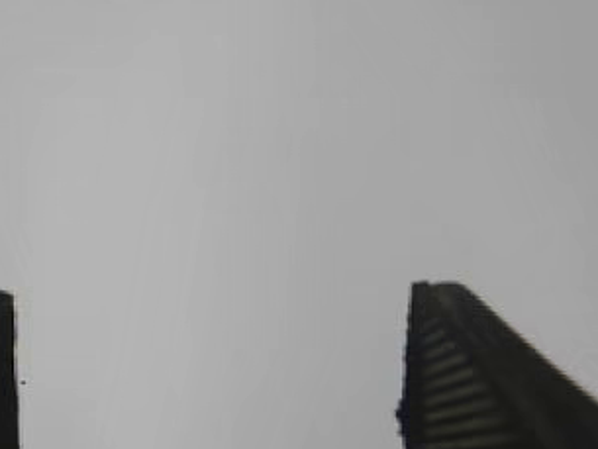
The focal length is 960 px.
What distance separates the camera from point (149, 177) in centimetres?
42.2

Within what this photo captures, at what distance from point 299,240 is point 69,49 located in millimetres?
152

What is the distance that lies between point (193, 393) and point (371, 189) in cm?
12.3

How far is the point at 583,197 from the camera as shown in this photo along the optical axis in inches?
17.24

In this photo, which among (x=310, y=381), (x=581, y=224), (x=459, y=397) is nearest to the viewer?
(x=459, y=397)

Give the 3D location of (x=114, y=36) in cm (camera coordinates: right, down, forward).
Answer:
(-9.1, -9.3, 46.7)

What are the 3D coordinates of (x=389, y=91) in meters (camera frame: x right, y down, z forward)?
(0.043, -0.064, 0.462)

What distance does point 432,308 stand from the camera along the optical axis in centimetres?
11.1

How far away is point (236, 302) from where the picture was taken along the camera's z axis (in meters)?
0.39

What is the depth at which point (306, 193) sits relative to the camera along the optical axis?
16.79 inches

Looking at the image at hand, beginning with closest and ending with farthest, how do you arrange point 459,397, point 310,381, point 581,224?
point 459,397, point 310,381, point 581,224

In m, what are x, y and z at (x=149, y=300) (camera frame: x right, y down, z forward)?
(-0.060, 0.031, 0.389)

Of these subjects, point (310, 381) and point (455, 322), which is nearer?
point (455, 322)

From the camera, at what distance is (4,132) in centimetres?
42.6

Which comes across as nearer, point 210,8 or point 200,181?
point 200,181

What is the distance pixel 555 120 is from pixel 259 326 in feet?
0.58

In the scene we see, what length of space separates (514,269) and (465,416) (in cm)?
32.3

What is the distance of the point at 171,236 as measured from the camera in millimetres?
407

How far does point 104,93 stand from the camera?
0.45 meters

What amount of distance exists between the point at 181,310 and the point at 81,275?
0.04 m

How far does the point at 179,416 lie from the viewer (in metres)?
0.37

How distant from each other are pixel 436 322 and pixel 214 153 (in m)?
0.33
